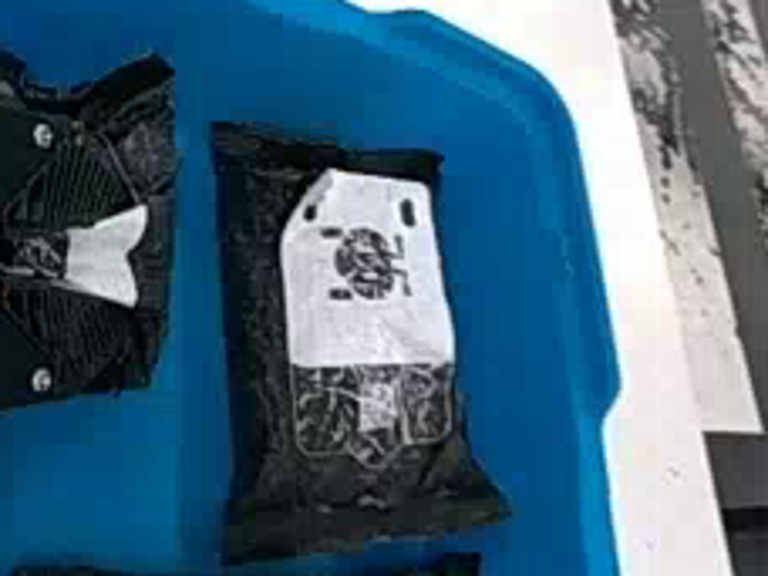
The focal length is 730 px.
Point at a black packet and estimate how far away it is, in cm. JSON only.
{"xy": [358, 469], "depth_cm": 21.8}
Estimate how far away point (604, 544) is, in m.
0.22
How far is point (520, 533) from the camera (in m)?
0.23
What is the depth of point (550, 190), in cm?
25.9
